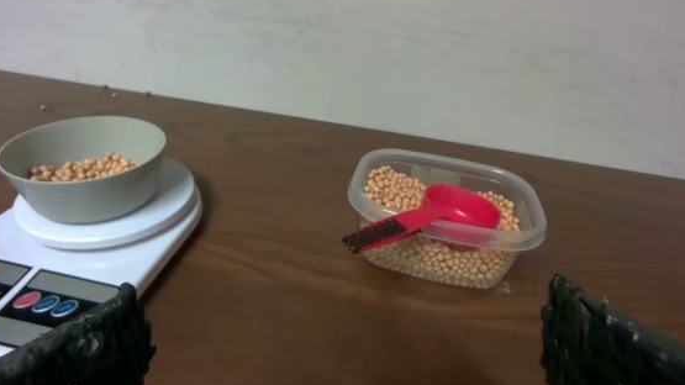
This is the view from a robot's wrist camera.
(1) depth check: the spot at (386, 196) vs the spot at (16, 380), which is farther
(a) the spot at (16, 380) (b) the spot at (386, 196)
Solution: b
(2) Estimate depth: the spot at (483, 75).
(a) 84.8 cm (b) 55.9 cm
Solution: b
(3) Depth estimate for the spot at (547, 267), please.
(a) 62.2 cm (b) 37.2 cm (c) 13.3 cm (d) 22.2 cm
Solution: b
(4) depth from camera for the spot at (680, 161)
(a) 120.3 cm (b) 57.4 cm (c) 27.4 cm
Solution: b
(5) Say how far the spot at (483, 75) is from the spot at (547, 267).
(a) 55.4 cm (b) 29.9 cm
Solution: b
